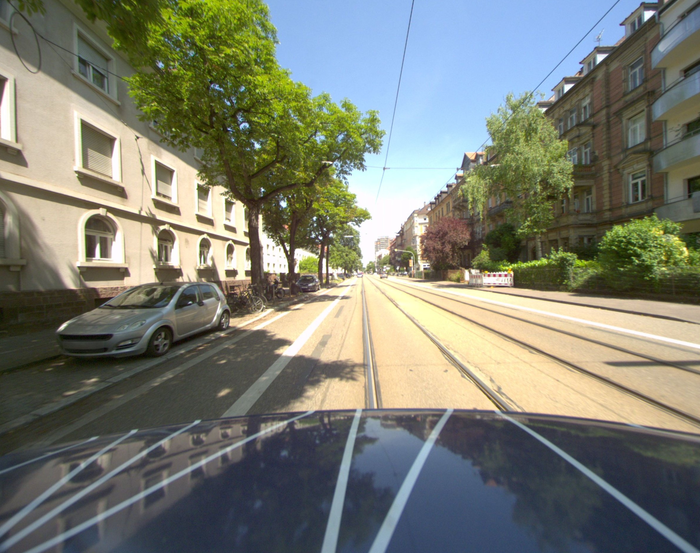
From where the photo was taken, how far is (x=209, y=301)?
7576mm

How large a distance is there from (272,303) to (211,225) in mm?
6054

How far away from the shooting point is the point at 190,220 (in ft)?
47.5

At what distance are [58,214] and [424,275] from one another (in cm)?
4424

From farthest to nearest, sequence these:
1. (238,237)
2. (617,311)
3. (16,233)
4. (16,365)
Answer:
(238,237) > (617,311) > (16,233) > (16,365)

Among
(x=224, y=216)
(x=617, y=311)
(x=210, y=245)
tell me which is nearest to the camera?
(x=617, y=311)

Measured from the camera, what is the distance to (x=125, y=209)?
417 inches

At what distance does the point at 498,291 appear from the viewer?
62.8 feet

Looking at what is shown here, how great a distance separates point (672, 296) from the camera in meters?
9.36

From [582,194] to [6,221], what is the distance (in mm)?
29589

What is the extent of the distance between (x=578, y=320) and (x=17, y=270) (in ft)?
53.1

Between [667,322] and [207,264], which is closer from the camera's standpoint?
[667,322]

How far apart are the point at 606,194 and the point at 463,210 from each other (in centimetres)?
2504

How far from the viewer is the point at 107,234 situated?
1003cm

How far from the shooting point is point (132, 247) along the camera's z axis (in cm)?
1084

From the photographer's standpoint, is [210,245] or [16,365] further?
[210,245]

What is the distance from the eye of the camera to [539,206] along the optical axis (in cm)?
2242

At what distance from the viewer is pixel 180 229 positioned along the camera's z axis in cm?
1366

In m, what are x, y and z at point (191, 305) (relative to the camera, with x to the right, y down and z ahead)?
(-4.02, 0.74, 7.04)

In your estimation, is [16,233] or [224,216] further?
[224,216]

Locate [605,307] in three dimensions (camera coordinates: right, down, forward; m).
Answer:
(10.23, 1.24, 10.37)

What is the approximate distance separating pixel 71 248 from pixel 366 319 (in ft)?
31.5

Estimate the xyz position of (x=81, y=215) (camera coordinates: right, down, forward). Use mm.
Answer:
(-8575, -1969, 8940)
